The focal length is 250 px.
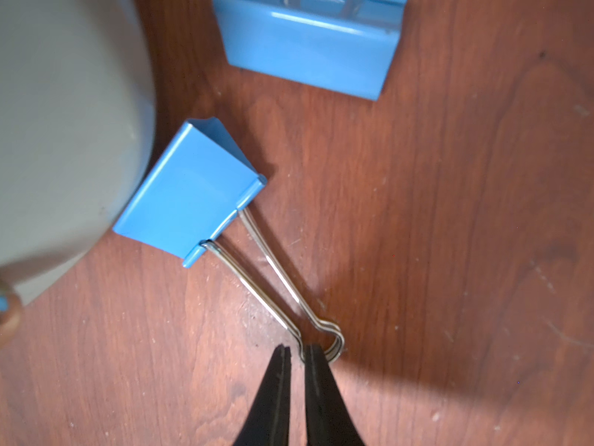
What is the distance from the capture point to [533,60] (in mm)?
69

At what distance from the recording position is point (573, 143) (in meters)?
0.070

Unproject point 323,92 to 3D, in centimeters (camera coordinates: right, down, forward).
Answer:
(0.9, -4.2, 8.7)

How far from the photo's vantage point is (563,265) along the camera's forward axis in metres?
0.076

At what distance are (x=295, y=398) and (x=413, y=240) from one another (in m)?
0.082

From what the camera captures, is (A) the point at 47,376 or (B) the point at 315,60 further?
(A) the point at 47,376

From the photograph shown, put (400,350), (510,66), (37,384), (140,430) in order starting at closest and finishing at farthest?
(510,66) → (400,350) → (140,430) → (37,384)

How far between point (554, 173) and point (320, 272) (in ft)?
0.259

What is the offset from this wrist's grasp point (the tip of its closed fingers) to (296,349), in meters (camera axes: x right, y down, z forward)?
(-0.002, 0.001, 0.012)

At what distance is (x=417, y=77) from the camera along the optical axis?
3.08 inches

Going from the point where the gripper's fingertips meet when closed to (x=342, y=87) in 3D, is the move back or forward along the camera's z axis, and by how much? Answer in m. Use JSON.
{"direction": "back", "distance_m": 0.021}

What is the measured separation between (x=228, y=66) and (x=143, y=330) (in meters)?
0.127

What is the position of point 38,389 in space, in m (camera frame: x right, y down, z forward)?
(-0.173, 0.104, 0.171)

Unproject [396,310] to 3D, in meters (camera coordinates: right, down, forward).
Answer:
(0.037, 0.030, 0.093)

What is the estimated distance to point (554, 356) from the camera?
3.18 inches

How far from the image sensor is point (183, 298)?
121 millimetres

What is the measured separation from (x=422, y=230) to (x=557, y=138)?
1.72 inches

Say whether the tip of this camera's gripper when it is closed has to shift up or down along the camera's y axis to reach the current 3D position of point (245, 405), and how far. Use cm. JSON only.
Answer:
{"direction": "down", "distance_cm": 3.2}

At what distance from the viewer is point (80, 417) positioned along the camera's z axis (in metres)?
0.163

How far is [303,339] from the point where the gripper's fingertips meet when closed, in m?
0.011

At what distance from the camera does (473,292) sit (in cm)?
8.4

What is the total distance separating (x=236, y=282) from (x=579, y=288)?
4.68 inches

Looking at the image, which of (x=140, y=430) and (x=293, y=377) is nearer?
(x=293, y=377)

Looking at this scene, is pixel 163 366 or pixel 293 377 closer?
pixel 293 377

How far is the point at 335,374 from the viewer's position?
104 millimetres

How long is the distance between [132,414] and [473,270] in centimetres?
18.9

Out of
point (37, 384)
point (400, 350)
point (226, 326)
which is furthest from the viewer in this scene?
point (37, 384)
